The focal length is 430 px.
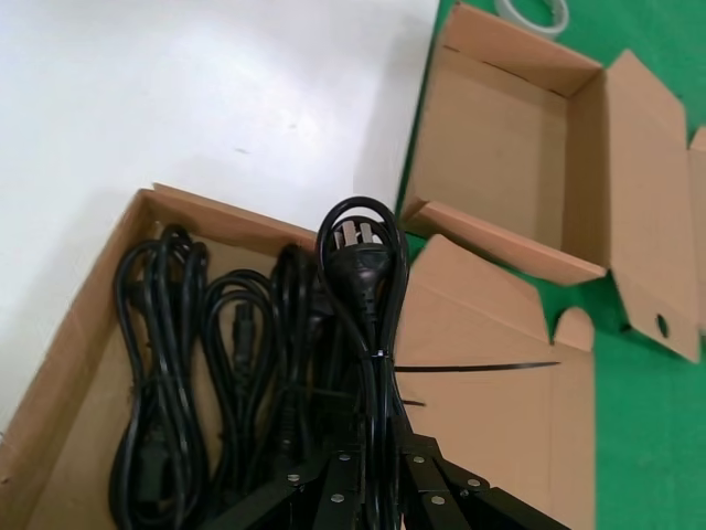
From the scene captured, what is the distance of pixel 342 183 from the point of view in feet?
1.253

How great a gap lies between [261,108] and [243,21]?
0.098 metres

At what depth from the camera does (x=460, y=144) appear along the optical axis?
0.436 m

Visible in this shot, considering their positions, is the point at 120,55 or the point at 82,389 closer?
the point at 82,389

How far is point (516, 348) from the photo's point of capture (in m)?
0.362

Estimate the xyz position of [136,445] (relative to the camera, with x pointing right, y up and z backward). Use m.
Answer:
(-0.134, -0.109, -0.262)

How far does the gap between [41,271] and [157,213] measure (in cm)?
8.8

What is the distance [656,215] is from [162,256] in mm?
472

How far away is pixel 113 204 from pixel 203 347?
5.20 inches

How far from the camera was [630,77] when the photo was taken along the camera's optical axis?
1.561 ft

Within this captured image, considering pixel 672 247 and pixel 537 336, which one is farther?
pixel 672 247

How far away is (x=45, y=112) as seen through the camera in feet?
1.083

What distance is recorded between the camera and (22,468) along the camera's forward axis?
23.4cm

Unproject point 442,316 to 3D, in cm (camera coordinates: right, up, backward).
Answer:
(6.6, -3.6, -32.5)

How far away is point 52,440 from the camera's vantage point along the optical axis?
9.98 inches

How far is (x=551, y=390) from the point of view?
0.371 meters

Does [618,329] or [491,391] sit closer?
[491,391]

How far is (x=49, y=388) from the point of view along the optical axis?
0.789 ft

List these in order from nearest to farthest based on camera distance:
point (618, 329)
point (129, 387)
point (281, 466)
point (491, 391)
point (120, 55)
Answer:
point (281, 466) < point (129, 387) < point (491, 391) < point (120, 55) < point (618, 329)

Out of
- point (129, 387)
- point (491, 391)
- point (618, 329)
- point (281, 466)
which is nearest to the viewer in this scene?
point (281, 466)

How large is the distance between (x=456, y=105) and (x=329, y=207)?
0.190 m

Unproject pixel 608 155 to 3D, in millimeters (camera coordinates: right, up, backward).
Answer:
(248, 111, -420)

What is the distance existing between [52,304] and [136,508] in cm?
14.6
